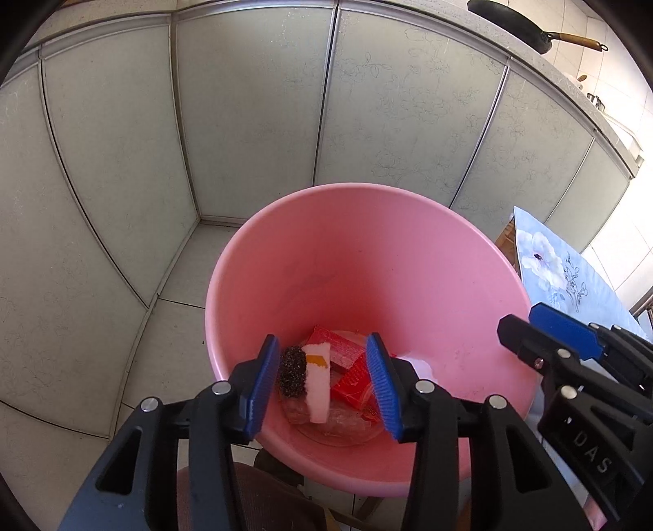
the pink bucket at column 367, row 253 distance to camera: 26 centimetres
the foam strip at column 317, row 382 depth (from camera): 26 centimetres
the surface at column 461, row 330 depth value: 21 centimetres
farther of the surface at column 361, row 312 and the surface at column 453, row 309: the surface at column 361, row 312
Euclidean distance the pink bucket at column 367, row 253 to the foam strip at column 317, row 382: 15 centimetres
